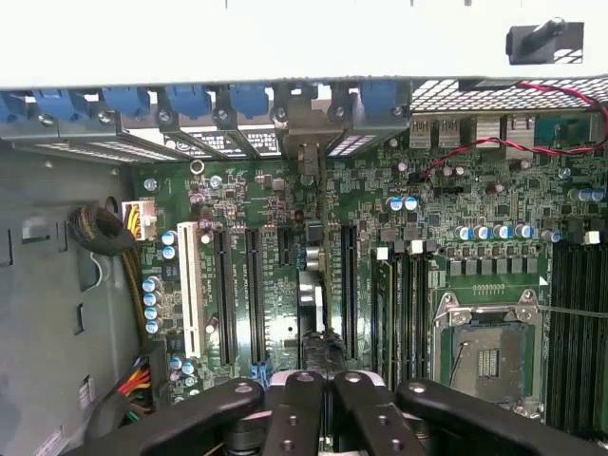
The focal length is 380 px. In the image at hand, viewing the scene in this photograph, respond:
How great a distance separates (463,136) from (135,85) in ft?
0.646

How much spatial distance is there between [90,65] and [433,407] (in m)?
0.117

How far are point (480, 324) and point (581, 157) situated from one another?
0.130m

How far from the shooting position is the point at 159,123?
0.130 meters

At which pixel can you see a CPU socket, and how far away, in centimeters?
(485, 356), 25.4 centimeters

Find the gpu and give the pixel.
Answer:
(312, 294)

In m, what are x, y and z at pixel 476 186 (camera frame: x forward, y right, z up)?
(0.245, 0.114, 0.030)

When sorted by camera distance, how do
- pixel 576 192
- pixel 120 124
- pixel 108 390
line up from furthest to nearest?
pixel 576 192, pixel 108 390, pixel 120 124

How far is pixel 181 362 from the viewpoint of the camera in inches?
9.66

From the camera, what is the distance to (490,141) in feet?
0.692

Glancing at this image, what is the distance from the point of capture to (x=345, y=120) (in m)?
0.132

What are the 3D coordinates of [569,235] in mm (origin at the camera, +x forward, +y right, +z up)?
(245, 177, -2)

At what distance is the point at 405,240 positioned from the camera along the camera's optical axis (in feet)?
0.768

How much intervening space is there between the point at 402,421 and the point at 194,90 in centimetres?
10.9

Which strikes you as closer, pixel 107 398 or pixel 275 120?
pixel 275 120

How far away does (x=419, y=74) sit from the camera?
0.296ft

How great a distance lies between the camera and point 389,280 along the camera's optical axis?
0.803 feet

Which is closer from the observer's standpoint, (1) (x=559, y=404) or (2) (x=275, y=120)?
(2) (x=275, y=120)

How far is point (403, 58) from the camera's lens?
0.090 m
